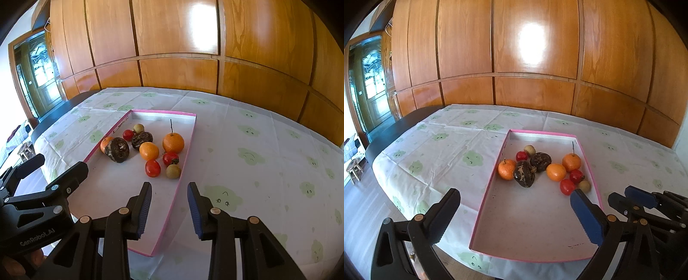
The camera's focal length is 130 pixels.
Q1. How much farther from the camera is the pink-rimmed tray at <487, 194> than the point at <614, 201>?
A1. 85 mm

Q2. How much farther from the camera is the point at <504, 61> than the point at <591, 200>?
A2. 294 mm

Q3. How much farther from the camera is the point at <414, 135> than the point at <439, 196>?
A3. 202 mm

